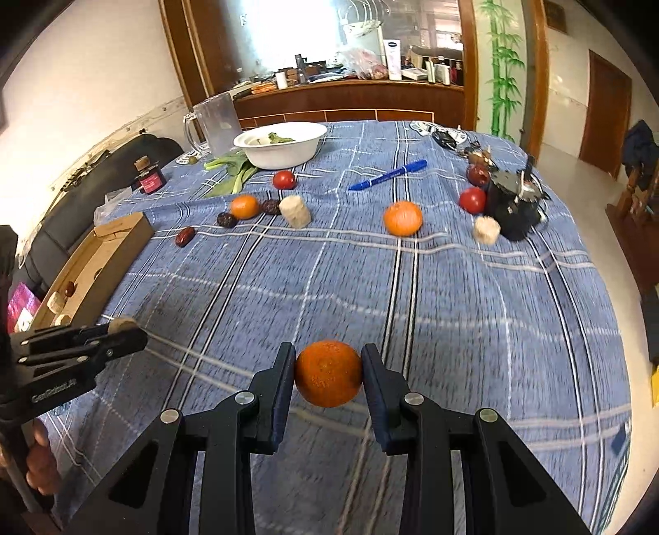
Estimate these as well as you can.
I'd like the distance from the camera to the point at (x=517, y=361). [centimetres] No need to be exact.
Around 12 cm.

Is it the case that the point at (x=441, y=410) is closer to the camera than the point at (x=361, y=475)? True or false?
True.

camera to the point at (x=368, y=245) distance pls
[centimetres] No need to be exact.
Around 23 cm.

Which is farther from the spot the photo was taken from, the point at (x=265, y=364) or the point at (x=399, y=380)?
The point at (x=265, y=364).

